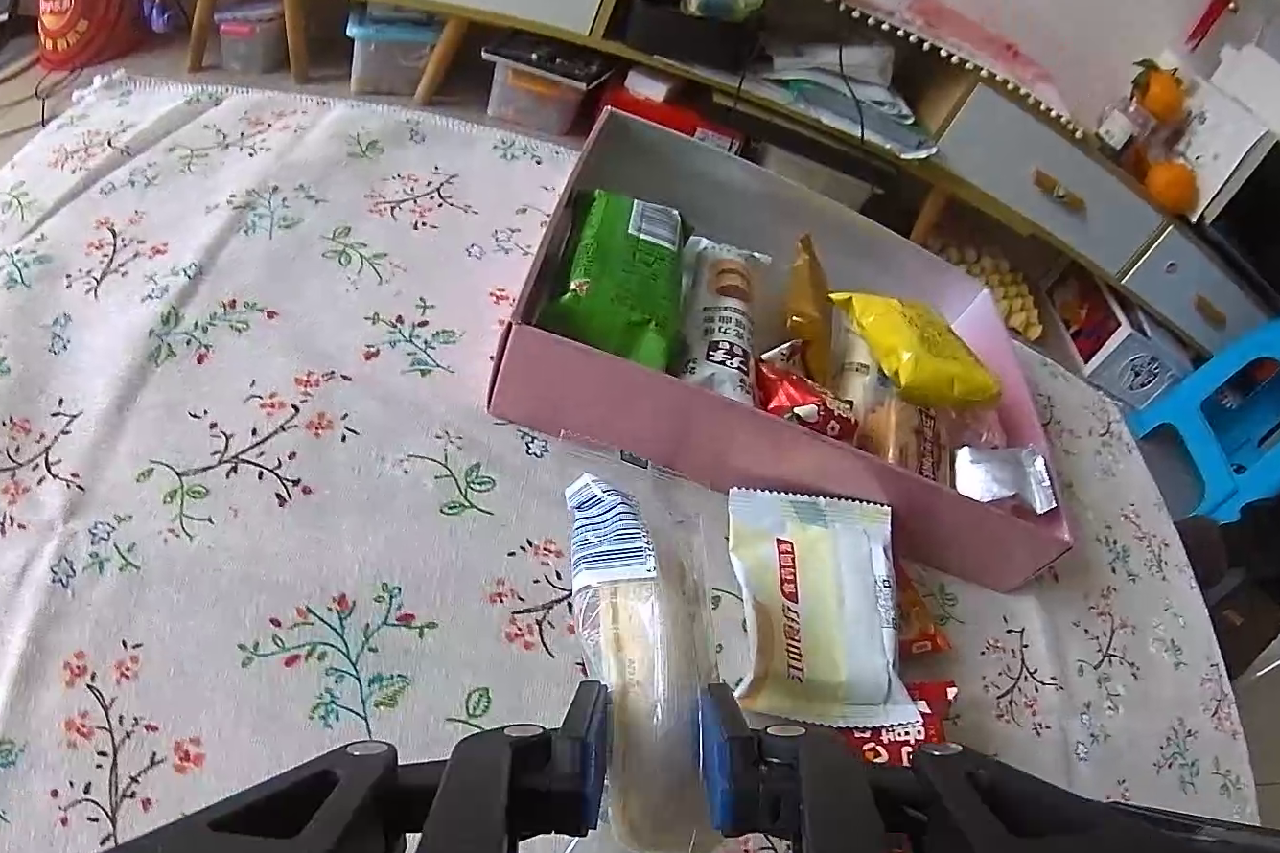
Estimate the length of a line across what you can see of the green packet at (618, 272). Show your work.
Actual size ≈ 4.4 cm
Opposite edges: (569, 254), (682, 295)
Size in the image = √((682 − 569)² + (295 − 254)²) = 120 px
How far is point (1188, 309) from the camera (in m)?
1.071
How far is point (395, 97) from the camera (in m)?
0.932
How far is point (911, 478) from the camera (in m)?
0.250
